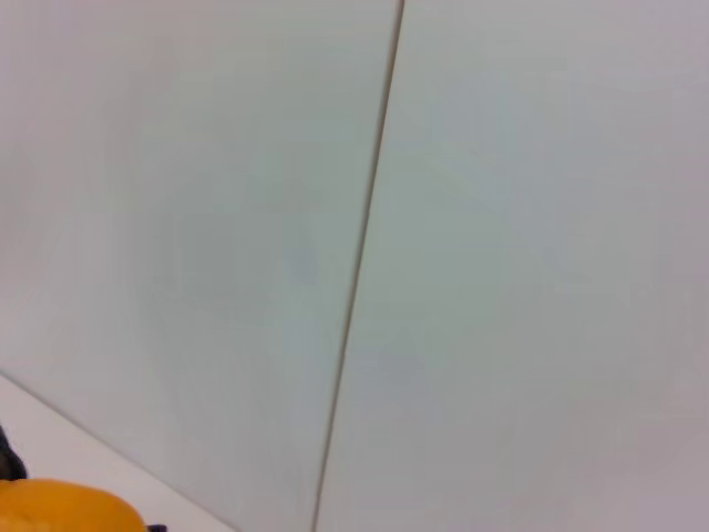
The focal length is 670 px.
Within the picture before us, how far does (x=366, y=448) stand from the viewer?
36.4cm

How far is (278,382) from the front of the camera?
0.390 meters

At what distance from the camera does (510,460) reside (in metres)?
0.319

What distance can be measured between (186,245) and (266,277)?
6.3cm

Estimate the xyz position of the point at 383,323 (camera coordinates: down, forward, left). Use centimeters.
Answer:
(2.8, 34.3, -1.1)

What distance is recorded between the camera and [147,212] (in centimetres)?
42.4

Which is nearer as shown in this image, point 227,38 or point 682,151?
point 682,151

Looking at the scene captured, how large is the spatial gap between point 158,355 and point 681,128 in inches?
13.13

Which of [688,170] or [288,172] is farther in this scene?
[288,172]

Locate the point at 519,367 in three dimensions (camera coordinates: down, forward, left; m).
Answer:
(0.046, 0.309, -0.072)

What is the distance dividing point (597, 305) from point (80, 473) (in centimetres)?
39.6

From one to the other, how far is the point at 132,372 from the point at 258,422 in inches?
4.43

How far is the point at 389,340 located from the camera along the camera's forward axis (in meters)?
0.344

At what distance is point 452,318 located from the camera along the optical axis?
32.3 centimetres

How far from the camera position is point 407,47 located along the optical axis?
31.0 cm

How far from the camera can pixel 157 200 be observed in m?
0.417

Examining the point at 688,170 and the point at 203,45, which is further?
the point at 203,45

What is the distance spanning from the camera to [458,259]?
1.036 ft

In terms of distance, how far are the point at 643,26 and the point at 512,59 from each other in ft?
0.170

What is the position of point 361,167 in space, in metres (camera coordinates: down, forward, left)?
(-0.050, 0.335, 0.000)

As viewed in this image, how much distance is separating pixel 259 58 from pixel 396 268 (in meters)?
0.132
